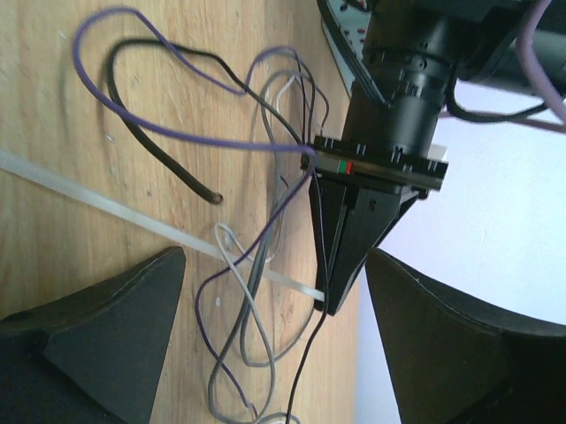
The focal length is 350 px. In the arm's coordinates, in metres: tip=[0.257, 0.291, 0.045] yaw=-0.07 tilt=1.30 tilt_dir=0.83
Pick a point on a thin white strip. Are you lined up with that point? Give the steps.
Thin white strip: pixel (14, 163)
Spot straight below the gripper: (191, 251)
Error right in the picture ≈ -0.078 m
Error up in the picture ≈ 0.033 m
Picture right, in the arm's axes = (cos(yaw), sin(yaw)) = (cos(-0.07), sin(-0.07)) = (0.998, -0.070)
Picture up, in the arm's axes = (-sin(yaw), cos(yaw)) = (0.070, 0.998)
Move = error right · picture right + error up · picture up = -0.078 · (0.998, -0.070) + 0.033 · (0.070, 0.998) = (-0.076, 0.038) m
New position = tip + move = (0.257, 0.291) + (-0.076, 0.038) = (0.181, 0.329) m
Distance to move = √((-0.076)² + 0.038²) = 0.085 m
Lined up (within 0.02 m)? 0.085 ≥ 0.02, so no
